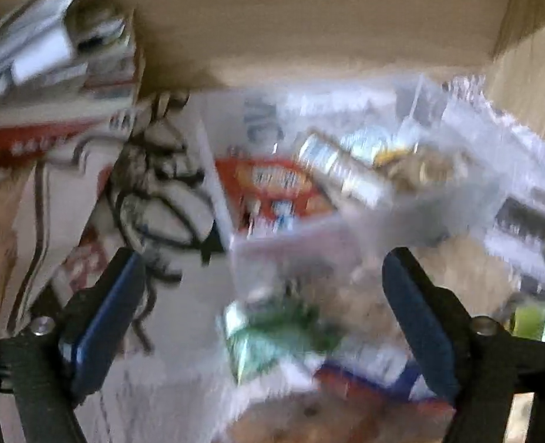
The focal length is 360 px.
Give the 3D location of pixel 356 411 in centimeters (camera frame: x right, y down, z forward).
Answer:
(5.1, 12.0, 19.9)

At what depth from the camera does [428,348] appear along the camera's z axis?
0.266ft

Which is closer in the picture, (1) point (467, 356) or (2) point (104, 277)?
(1) point (467, 356)

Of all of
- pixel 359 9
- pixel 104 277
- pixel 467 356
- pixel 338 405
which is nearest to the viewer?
pixel 467 356

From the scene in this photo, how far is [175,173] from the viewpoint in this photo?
324 millimetres

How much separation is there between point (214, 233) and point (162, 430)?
0.16 m

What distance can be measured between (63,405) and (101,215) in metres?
0.25

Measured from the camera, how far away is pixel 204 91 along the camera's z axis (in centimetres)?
34.6

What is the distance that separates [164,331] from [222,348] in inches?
1.58

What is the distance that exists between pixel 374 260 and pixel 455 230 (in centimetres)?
9.1

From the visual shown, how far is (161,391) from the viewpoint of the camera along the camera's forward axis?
19.8 centimetres

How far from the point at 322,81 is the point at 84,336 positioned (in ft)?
1.35

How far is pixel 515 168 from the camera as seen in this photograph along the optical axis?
14.61 inches

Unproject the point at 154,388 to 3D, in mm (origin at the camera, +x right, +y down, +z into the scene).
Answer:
(-71, 106, 199)

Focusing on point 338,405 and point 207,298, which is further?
point 207,298

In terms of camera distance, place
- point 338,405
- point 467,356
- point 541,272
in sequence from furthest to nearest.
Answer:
point 541,272 > point 338,405 > point 467,356

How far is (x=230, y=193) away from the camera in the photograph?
26.6 cm

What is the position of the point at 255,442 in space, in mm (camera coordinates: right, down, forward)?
(-7, 107, 149)

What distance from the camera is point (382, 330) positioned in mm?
174

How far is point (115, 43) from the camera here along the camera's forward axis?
0.729ft

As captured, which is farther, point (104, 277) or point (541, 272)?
point (541, 272)

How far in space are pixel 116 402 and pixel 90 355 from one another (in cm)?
15.0

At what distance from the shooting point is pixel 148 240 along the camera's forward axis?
0.892 ft
